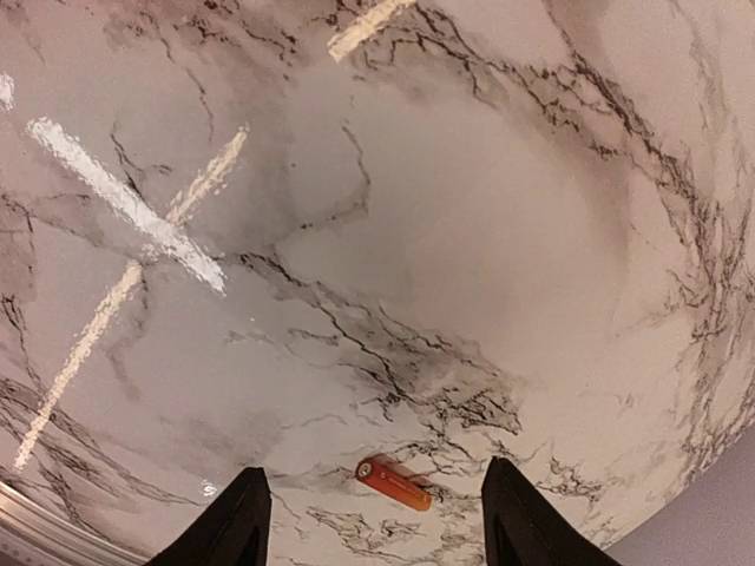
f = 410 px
Prompt: What's the forward offset of the orange battery at pixel (x=373, y=474) from the fingertips along the tool axis, in centimeters?
Response: 3.5

